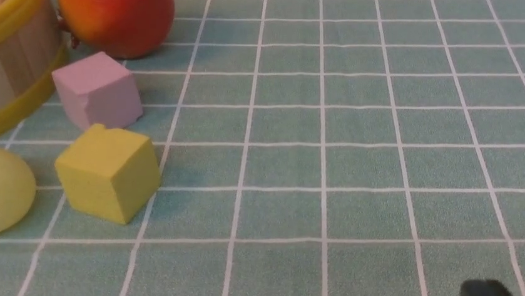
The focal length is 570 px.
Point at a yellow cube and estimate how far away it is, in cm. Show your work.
Pixel: (107, 165)
Endpoints: (57, 157), (158, 187)
Size in the image = √((158 - 57)² + (187 - 157)²) = 105 px
Actual size ≈ 5.5 cm
Depth = focal length · actual size / size in the image = 570 · 5.5 / 105 = 29.9 cm
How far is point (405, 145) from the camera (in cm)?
35.7
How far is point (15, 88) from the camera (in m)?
0.360
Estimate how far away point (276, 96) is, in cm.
39.5
